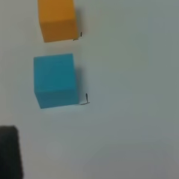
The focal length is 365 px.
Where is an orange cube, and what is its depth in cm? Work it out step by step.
Position in the image: (56, 15)
Opposite edges: (38, 19), (75, 15)
Apparent span = sqrt((75 - 38)^2 + (19 - 15)^2) = 37 px
Actual span ≈ 4.1 cm
Depth = focal length * actual span / apparent span = 365 * 4.1 / 37 = 40.4 cm
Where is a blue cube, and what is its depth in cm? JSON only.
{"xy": [55, 80], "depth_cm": 36.0}
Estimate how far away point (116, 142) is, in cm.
36.5
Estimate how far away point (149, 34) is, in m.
0.440
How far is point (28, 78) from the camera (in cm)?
40.6
